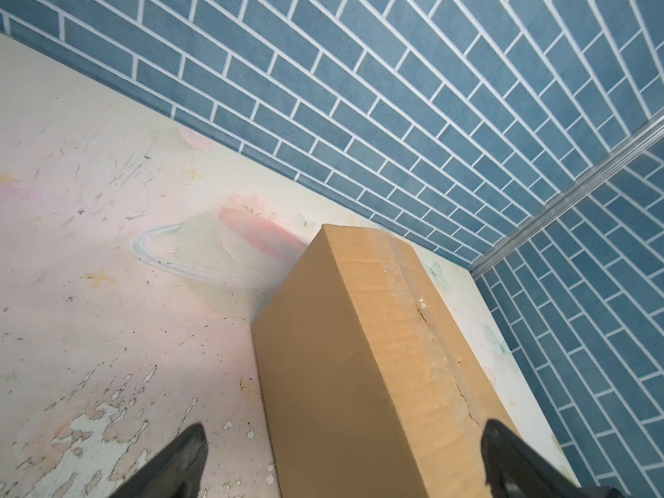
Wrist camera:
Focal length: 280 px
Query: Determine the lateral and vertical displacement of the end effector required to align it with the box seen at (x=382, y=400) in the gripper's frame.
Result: 2.6 cm right, 5.3 cm down.
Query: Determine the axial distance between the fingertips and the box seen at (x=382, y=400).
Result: 5.8 cm.
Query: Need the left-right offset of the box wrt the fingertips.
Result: 2.6 cm right.
